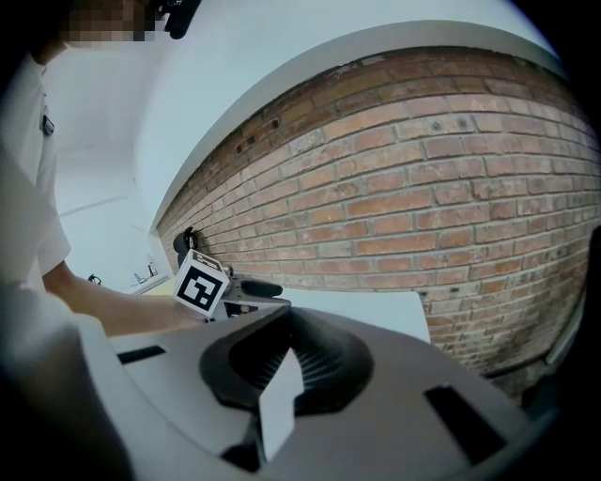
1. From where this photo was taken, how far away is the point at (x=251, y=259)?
0.67 metres or so.
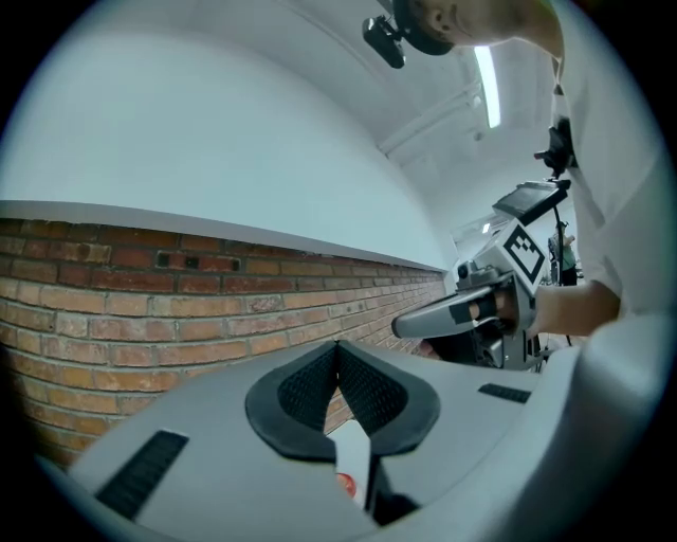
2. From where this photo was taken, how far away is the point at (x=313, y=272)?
0.61 metres or so.
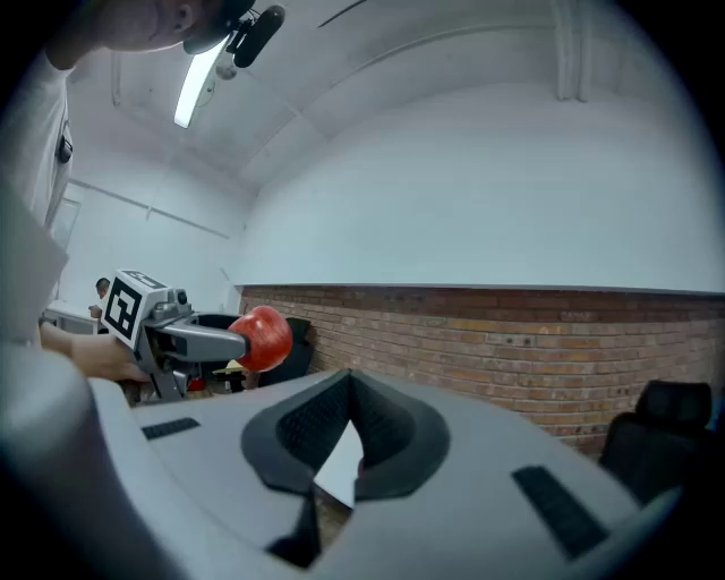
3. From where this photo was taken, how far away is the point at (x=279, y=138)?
1.57 metres or so.
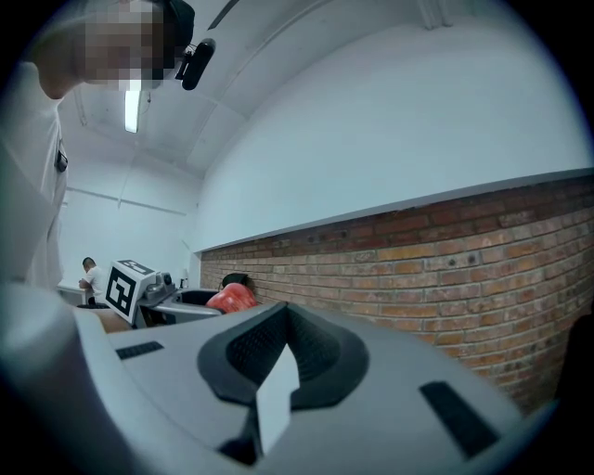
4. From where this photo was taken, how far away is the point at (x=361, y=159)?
0.51 metres or so.
